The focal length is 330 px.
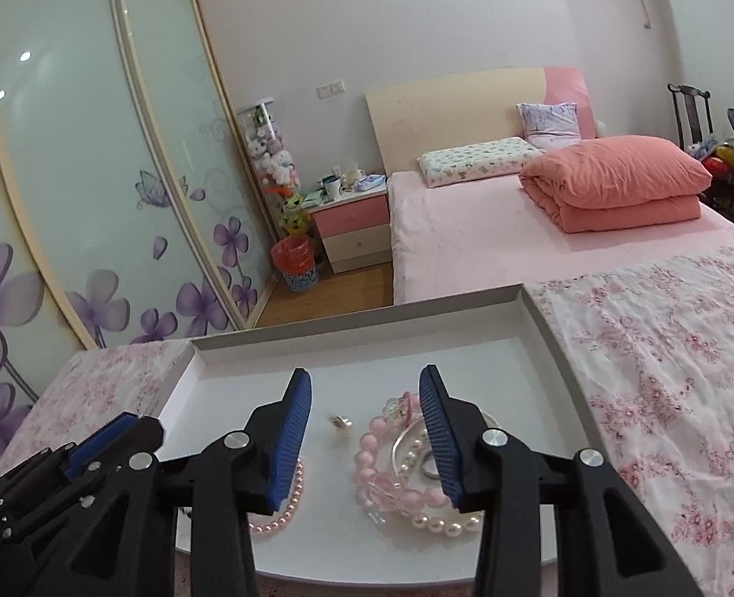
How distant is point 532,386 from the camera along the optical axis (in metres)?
0.201

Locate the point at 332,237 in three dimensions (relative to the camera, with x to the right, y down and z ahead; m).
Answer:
(-0.201, -0.361, 1.927)

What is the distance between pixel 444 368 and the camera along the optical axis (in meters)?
0.240

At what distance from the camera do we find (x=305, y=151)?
1.985m

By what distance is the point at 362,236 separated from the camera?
6.264 feet

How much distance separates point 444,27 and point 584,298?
208.5 centimetres

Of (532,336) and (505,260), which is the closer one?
(532,336)

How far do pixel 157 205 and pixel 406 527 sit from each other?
1502mm

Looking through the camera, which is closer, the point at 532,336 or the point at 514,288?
the point at 532,336

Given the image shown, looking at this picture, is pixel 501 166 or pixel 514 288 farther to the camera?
pixel 501 166

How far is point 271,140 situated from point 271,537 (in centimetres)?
201.3

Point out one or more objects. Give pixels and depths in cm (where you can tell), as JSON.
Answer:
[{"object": "floral cloth", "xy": [690, 374]}, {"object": "shallow white tray", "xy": [356, 341], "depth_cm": 28.3}, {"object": "small pearl earring", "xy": [340, 422], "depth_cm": 21.8}]

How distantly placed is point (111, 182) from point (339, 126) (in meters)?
1.404

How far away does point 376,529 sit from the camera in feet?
0.494

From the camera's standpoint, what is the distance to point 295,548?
148 millimetres

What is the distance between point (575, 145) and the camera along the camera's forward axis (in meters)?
0.981

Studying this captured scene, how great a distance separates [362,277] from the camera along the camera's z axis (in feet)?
6.386

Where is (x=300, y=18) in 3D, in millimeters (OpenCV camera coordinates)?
(-413, -1743, 1497)
